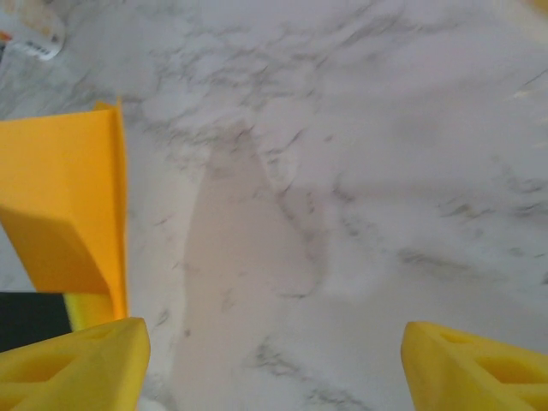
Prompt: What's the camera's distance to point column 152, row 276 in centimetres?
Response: 25.2cm from the camera.

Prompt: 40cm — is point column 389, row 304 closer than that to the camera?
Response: yep

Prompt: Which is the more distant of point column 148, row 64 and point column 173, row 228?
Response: I'd go with point column 148, row 64.

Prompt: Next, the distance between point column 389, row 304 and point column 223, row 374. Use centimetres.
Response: 10.8cm or so.

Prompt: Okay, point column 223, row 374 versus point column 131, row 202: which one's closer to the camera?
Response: Should be point column 223, row 374.

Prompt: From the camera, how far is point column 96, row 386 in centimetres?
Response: It's roughly 6.9cm from the lens.

